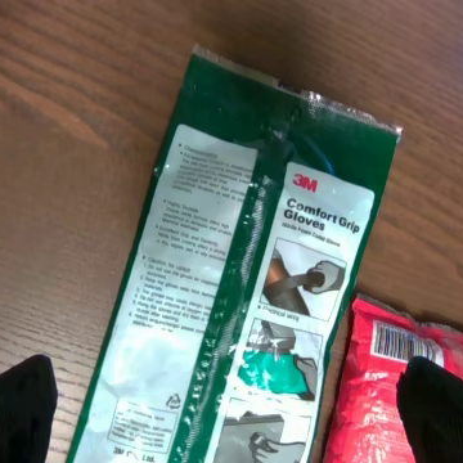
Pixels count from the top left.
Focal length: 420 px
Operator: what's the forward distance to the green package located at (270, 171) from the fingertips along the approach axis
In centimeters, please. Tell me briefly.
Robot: Still 16.7 cm.
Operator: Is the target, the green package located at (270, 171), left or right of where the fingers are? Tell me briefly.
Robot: Right.
